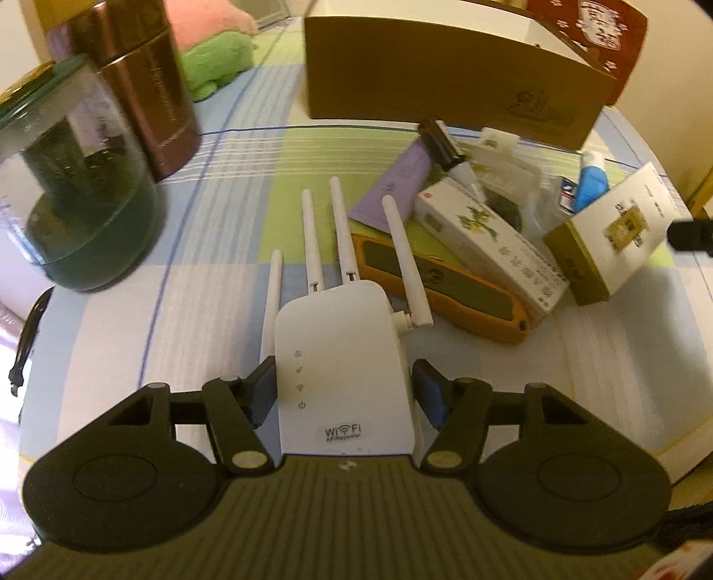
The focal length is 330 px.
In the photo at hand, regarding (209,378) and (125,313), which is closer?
(209,378)

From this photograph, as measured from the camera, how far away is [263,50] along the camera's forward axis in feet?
1.422

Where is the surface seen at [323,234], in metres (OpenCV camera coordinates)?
(-0.018, -0.036, 0.247)

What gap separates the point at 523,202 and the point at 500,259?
0.223ft

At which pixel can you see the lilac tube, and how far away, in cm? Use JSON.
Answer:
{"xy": [392, 183], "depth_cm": 25.4}

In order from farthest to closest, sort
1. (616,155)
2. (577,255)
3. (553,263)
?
(616,155) > (553,263) > (577,255)

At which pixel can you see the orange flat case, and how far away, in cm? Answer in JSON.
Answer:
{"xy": [441, 285], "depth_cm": 20.1}

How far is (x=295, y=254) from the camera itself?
0.778ft

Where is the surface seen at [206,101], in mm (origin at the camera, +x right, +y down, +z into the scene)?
(-180, -233, 352)

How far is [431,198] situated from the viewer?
23.2 centimetres

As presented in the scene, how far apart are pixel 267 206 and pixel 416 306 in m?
0.170

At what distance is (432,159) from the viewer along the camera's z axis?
262 mm

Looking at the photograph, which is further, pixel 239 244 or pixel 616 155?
pixel 616 155

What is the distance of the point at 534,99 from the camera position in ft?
0.890

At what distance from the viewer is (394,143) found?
0.305 meters

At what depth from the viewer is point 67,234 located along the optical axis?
15.5 centimetres

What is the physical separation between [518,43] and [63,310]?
47.1 centimetres

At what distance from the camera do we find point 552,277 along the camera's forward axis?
0.198m

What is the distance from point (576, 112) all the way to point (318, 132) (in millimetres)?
297

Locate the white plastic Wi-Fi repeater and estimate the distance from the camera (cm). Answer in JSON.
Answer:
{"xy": [343, 379], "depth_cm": 12.6}

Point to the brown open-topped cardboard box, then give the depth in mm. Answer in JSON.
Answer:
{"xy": [445, 84], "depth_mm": 275}
